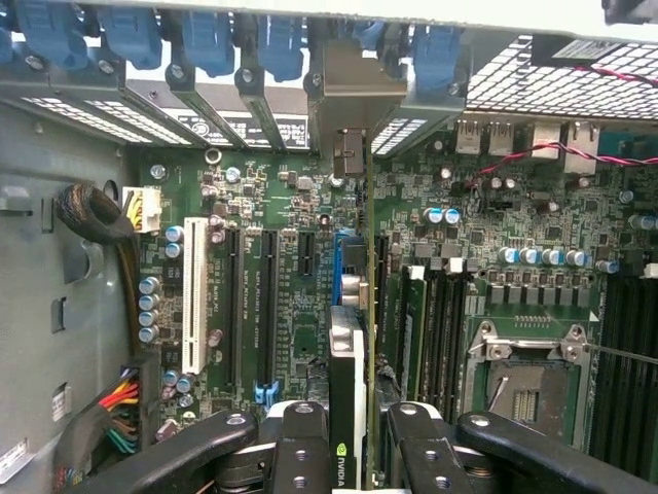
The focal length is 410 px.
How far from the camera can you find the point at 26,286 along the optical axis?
15.1 cm

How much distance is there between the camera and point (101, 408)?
7.32 inches

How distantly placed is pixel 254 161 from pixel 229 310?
8.5 centimetres

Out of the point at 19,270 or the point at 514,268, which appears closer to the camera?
the point at 19,270

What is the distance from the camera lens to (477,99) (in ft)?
0.59

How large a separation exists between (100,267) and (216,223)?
0.196 feet

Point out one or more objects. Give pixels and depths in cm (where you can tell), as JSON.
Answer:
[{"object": "motherboard", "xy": [298, 207], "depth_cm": 22.9}, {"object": "gpu", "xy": [348, 355]}]

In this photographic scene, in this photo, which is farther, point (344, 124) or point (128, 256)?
point (128, 256)

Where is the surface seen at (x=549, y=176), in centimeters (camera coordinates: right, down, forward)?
(12.8, -4.3, 23.2)

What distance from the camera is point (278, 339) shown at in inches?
9.30

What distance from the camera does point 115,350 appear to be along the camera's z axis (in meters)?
0.22

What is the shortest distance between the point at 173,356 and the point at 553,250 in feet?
0.74

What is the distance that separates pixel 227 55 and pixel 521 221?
19.1 centimetres

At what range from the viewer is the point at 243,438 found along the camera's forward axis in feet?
0.31

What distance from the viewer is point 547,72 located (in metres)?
0.14

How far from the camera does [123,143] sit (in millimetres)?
210

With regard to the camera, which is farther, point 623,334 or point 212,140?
point 623,334

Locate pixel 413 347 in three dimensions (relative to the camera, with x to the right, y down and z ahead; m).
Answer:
(0.045, 0.050, 0.213)
